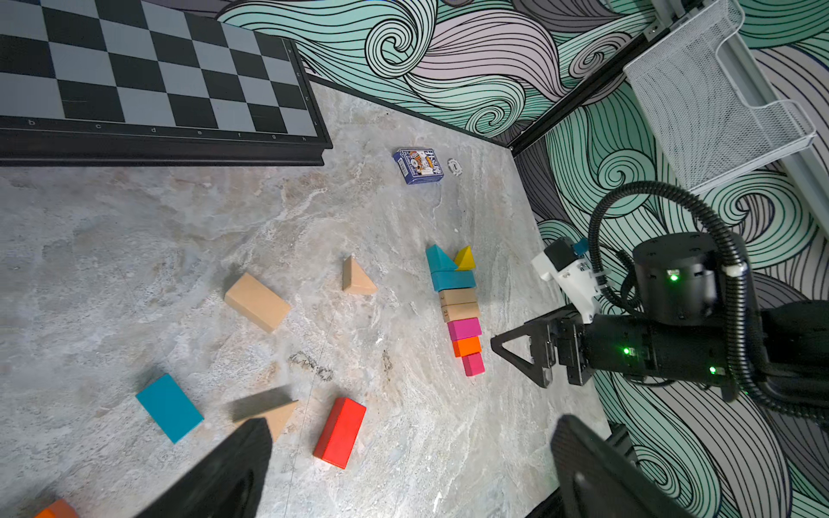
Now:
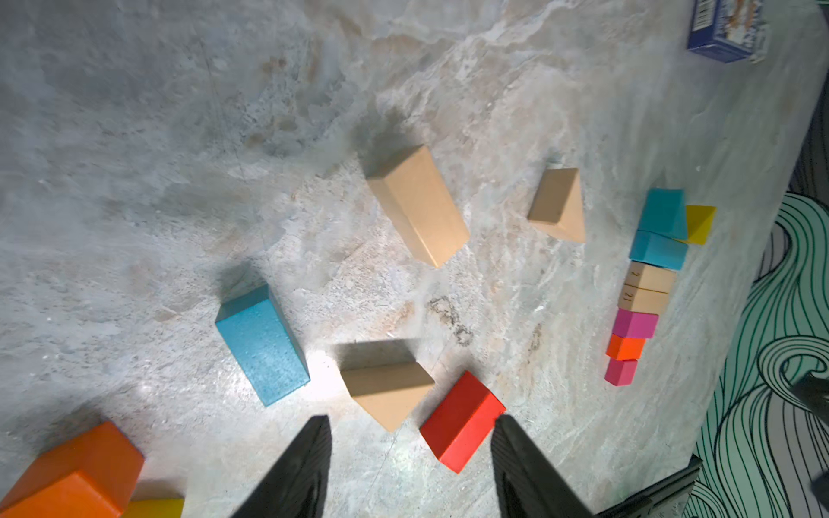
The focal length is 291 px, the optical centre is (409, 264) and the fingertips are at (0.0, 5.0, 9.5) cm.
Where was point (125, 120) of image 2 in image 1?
[79, 313]
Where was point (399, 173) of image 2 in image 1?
[234, 288]
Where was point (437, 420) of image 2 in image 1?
[322, 439]
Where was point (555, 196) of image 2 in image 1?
[347, 272]
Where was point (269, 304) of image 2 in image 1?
[172, 384]
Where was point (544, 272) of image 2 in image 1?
[371, 317]
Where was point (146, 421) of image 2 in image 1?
[88, 493]
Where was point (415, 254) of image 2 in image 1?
[265, 330]
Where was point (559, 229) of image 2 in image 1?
[357, 288]
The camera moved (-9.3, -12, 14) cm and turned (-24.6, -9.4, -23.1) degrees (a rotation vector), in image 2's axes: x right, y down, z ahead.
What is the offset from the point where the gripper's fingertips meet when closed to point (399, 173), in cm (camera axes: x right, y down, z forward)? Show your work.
In image 1: (234, 288)
Lens distortion: small
Corrected for the turn = (234, 288) rotated by (24.6, 9.4, 23.1) degrees = (309, 100)
Shift in x = 309 − 399 = -90 px
Pixels from centre = 309 − 409 = -100 px
Depth = (focal length × move right − pixels from centre × move ahead) ÷ shift = (291 × (-9.3) − (-100) × 14) ÷ (-90) = (-2706.3 − (-1400)) ÷ (-90) = -1306.3 ÷ (-90) = 14.5 cm
Right of the camera ≈ -0.5 cm
Down from the camera ≈ -4.3 cm
From the fingertips = (right, down, depth) − fingertips = (-0.5, -4.3, 14.5) − (0.0, 5.0, 9.5) = (-0.5, -9.3, 5.0) cm
If I closed now, would that point be between the fingertips? no
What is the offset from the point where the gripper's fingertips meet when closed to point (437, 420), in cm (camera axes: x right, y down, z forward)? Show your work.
In image 1: (322, 439)
Lens distortion: small
Corrected for the turn = (322, 439) rotated by (24.6, 9.4, 23.1) degrees = (350, 265)
Shift in y = 265 − 420 = -155 px
Pixels from centre = 265 − 264 = 1 px
Depth = (focal length × move down − pixels from centre × move ahead) ÷ shift = (291 × (-12) − 1 × 14) ÷ (-155) = (-3492 − 14) ÷ (-155) = -3506 ÷ (-155) = 22.6 cm
Right of the camera ≈ 2.2 cm
Down from the camera ≈ 11.4 cm
From the fingertips = (right, down, depth) − fingertips = (2.2, 11.4, 22.6) − (0.0, 5.0, 9.5) = (2.2, 6.4, 13.1) cm
If I closed now, would that point be between the fingertips? no
